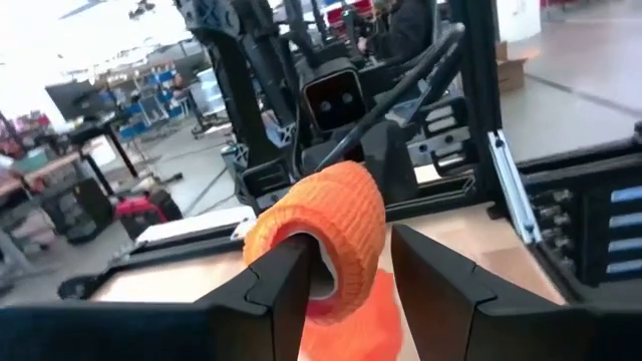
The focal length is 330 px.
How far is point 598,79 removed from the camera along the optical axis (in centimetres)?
283.9

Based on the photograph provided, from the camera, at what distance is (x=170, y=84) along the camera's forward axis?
459.0cm

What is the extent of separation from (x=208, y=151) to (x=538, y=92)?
13.810 ft

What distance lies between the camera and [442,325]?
72 mm

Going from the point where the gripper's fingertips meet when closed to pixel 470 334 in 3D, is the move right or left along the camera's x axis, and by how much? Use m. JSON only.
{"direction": "right", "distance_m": 0.018}

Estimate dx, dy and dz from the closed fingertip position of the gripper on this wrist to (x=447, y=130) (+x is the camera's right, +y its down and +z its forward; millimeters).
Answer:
(92, -62, 155)

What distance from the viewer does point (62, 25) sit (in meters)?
3.93

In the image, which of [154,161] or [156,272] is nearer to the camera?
[156,272]

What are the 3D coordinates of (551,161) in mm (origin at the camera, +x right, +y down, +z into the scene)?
(352, -33, 496)

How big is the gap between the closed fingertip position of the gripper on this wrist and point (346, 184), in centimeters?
2.1

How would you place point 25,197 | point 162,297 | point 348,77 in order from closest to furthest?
1. point 348,77
2. point 162,297
3. point 25,197

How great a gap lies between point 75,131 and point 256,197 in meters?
4.37

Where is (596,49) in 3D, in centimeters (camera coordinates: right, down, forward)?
(304.9, -149.1, 358.5)

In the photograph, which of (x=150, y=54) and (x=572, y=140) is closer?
(x=572, y=140)

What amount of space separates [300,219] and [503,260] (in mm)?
369

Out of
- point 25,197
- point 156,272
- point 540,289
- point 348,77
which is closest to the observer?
point 348,77

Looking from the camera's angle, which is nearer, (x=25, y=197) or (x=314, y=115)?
(x=314, y=115)

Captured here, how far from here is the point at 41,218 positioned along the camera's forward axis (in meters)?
3.42

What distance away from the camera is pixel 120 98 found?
4.43 meters

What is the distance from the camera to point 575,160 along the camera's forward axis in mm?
486

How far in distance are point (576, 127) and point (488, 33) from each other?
2415 mm

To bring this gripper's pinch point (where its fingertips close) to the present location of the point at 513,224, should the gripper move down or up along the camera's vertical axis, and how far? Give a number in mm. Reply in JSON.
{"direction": "down", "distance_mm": 36}

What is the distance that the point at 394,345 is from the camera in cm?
32.4

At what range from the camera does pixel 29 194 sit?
3.17 metres

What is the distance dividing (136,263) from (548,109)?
3.05 m

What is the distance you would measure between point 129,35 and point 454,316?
5.34 metres

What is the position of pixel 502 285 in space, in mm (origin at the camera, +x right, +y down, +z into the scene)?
(36, 20, 64)
